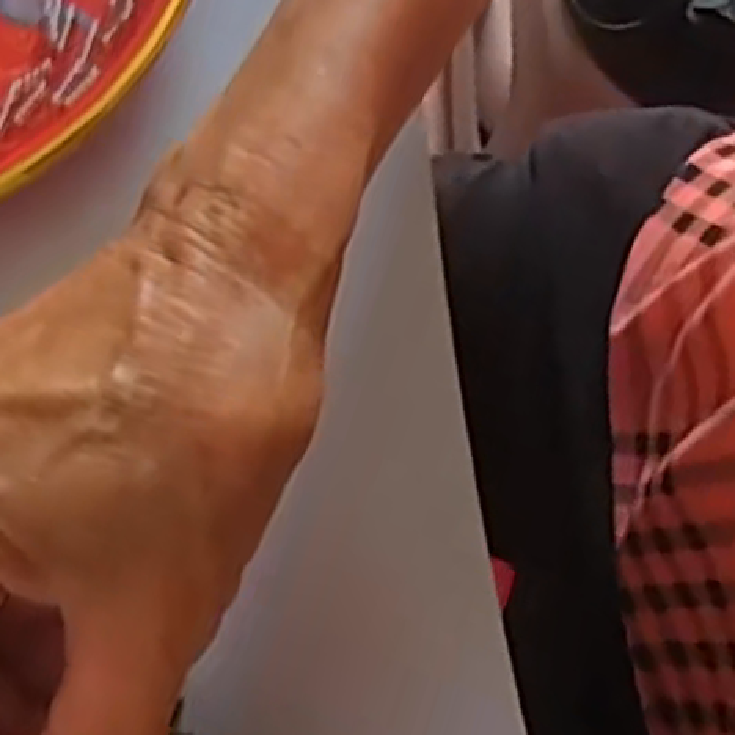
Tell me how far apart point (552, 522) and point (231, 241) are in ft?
0.984

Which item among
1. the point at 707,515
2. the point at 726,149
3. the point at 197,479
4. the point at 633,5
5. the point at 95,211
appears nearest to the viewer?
the point at 197,479

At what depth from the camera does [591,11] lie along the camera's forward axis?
0.710 metres

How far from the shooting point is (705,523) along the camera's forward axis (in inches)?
14.73

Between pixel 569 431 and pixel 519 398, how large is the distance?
0.074ft

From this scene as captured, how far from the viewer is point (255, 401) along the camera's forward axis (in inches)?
7.00

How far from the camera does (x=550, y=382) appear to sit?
0.452 metres

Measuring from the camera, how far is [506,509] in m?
0.461

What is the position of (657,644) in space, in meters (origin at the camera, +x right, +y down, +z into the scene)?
(0.098, 0.094, 0.414)

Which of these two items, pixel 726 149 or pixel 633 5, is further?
pixel 633 5

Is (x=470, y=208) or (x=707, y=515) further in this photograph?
(x=470, y=208)

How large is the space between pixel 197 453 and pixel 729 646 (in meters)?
0.261

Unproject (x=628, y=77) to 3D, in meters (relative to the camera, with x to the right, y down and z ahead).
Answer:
(0.169, -0.191, 0.732)

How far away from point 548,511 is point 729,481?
113 millimetres

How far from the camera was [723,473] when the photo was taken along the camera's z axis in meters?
0.354

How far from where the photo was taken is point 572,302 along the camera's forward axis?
1.487 ft

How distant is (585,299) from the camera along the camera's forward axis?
1.485 feet

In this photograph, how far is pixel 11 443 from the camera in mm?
169

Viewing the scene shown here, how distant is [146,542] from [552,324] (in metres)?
0.299

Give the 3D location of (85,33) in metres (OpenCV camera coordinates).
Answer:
(-0.079, -0.094, 0.295)

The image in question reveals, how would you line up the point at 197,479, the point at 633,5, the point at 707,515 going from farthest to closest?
the point at 633,5
the point at 707,515
the point at 197,479

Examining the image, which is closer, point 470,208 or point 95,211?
point 95,211
